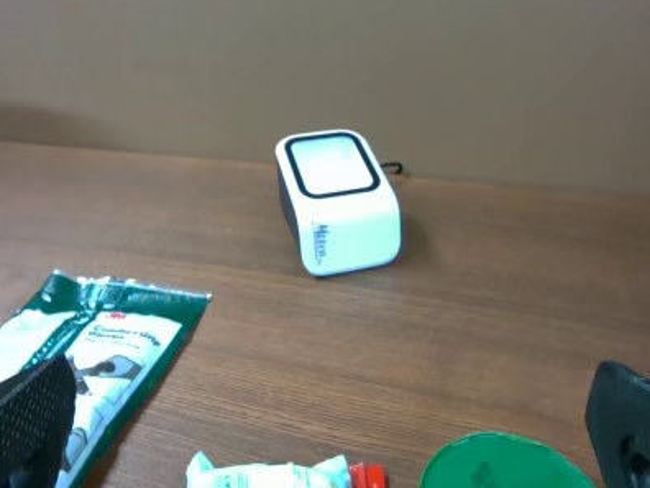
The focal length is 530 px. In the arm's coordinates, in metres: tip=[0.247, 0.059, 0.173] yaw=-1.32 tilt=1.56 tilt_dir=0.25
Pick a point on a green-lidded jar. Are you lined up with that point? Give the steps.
Green-lidded jar: pixel (491, 460)
Spot straight below the gripper: below the picture
Error right in the picture: about 0.058 m
Error up in the picture: about 0.062 m
Picture right, in the arm's axes = (cos(yaw), sin(yaw)) = (cos(-1.32), sin(-1.32)) = (0.248, -0.969)
Picture up, in the arm's axes = (-sin(yaw), cos(yaw)) = (0.969, 0.248)
Move = error right * picture right + error up * picture up = 0.058 * (0.248, -0.969) + 0.062 * (0.969, 0.248) = (0.074, -0.041) m
Goal = tip + move = (0.247, 0.059) + (0.074, -0.041) = (0.321, 0.018) m
Distance to move = sqrt(0.074^2 + (-0.041)^2) = 0.085 m
Lined up (within 0.02 m)? 0.085 >= 0.02, so no
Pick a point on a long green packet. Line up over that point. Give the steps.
Long green packet: pixel (115, 322)
Spot straight below the gripper: below the picture
Error right in the picture: about -0.156 m
Error up in the picture: about 0.229 m
Picture right, in the arm's axes = (cos(yaw), sin(yaw)) = (cos(-1.32), sin(-1.32)) = (0.248, -0.969)
Picture up, in the arm's axes = (-sin(yaw), cos(yaw)) = (0.969, 0.248)
Move = error right * picture right + error up * picture up = -0.156 * (0.248, -0.969) + 0.229 * (0.969, 0.248) = (0.183, 0.208) m
Goal = tip + move = (0.247, 0.059) + (0.183, 0.208) = (0.430, 0.267) m
Distance to move = sqrt(0.183^2 + 0.208^2) = 0.277 m
Lined up already (within 0.02 m)? 0.277 >= 0.02, so no
